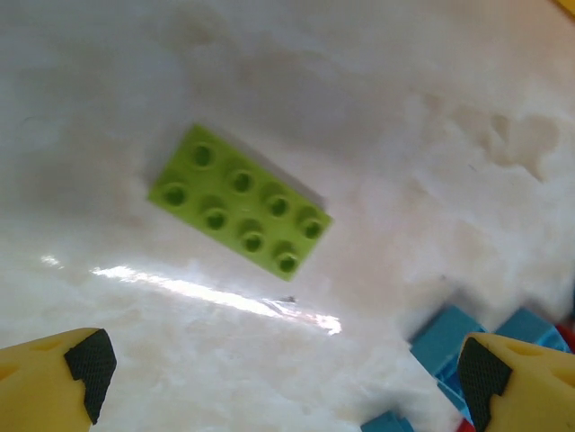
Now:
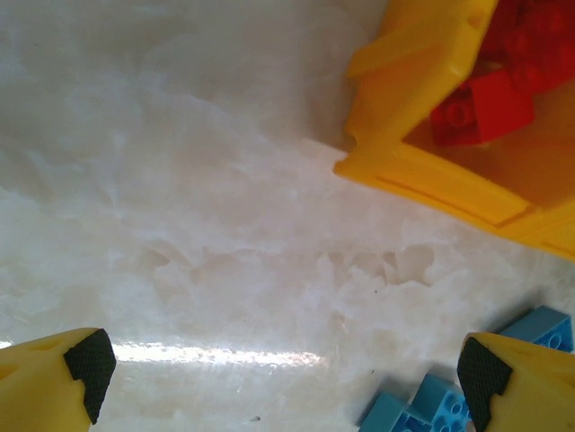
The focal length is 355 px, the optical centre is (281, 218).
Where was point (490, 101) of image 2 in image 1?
out of view
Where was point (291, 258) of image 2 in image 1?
[373, 85]
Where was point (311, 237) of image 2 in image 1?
[405, 61]
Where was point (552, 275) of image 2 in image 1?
out of view
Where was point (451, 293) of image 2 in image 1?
[566, 200]
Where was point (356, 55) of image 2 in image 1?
out of view
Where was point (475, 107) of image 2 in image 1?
out of view
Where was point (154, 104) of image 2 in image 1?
out of view
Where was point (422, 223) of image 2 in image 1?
[555, 86]
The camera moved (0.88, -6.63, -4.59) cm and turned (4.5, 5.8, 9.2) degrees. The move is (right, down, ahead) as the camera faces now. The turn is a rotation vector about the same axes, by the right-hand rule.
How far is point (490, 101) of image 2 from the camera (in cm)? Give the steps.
Match in image 1: out of view, so can't triangulate
Depth by eye ≈ 17.7 cm
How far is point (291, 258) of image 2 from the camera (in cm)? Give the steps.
Match in image 1: (373, 85)
Lens distortion: small
With the camera's turn undone = (373, 85) rotated by (-4.5, -5.8, -9.2) degrees = (315, 108)
Parallax in y = 108 − 258 = -150 px
Pixels from centre = 108 − 218 = -110 px
Depth = (focal length × move down − pixels from centre × move ahead) / parallax = (355 × (-6.63) − (-110) × (-4.59)) / (-150) = (-2353.65 − 504.9) / (-150) = -2858.55 / (-150) = 19.1 cm
